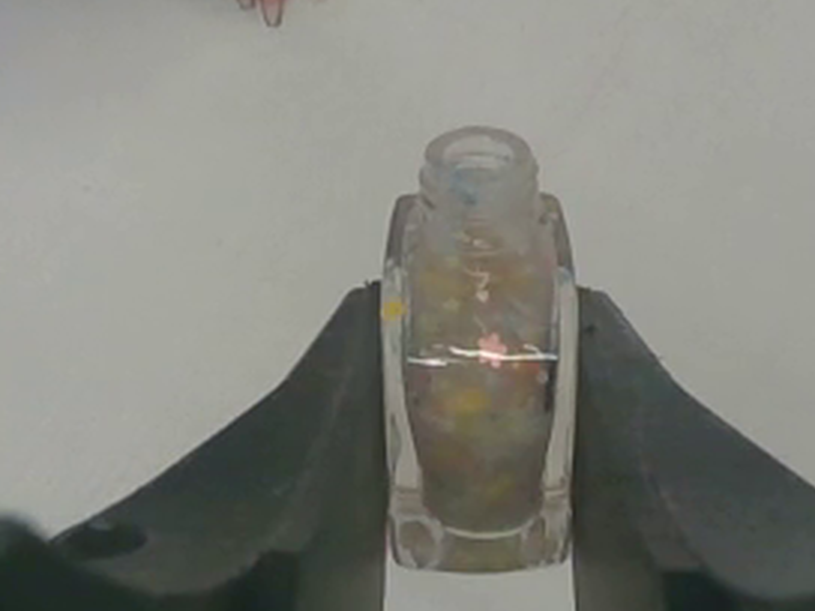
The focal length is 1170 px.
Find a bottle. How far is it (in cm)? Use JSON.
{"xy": [480, 292], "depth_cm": 12.0}
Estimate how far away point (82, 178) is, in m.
0.493
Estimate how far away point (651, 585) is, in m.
0.064
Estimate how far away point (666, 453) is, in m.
0.092
